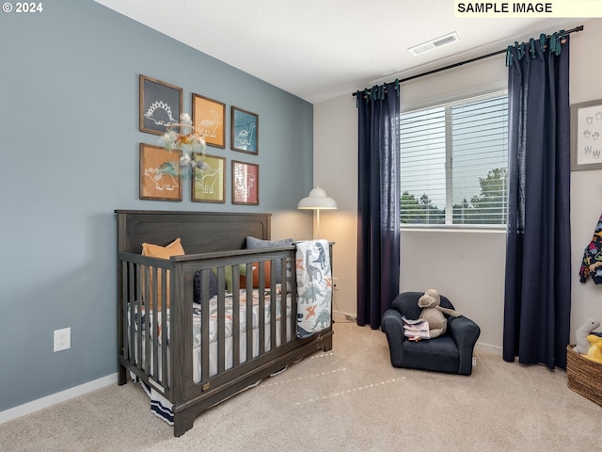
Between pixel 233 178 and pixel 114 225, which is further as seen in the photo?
pixel 233 178

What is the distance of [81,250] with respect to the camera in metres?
1.92

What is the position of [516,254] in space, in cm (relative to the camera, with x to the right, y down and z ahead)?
(158, 21, 236)

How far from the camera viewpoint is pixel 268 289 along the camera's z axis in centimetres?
242

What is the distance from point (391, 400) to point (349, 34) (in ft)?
7.98

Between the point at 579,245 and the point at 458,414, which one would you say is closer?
the point at 458,414

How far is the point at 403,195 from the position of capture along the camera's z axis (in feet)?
10.1

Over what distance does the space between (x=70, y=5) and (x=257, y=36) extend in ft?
3.68

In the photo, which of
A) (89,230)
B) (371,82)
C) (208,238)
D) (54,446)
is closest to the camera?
(54,446)

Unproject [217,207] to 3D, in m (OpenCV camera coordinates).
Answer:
(-0.69, -0.15, 2.69)

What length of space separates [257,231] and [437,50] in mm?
2095

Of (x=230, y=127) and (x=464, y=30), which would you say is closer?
(x=464, y=30)

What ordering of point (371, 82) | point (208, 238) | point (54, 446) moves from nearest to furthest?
point (54, 446) → point (208, 238) → point (371, 82)

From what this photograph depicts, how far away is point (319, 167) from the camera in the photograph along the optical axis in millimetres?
3639

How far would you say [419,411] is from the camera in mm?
1763

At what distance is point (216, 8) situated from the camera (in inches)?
79.5

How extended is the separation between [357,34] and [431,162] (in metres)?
1.26

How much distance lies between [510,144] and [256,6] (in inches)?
78.4

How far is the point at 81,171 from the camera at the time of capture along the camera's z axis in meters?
1.92

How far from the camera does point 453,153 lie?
2795 millimetres

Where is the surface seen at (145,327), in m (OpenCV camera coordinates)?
(-0.87, 0.56, 1.79)

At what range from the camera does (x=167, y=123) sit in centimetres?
231

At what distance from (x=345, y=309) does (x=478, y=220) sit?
1.57 m
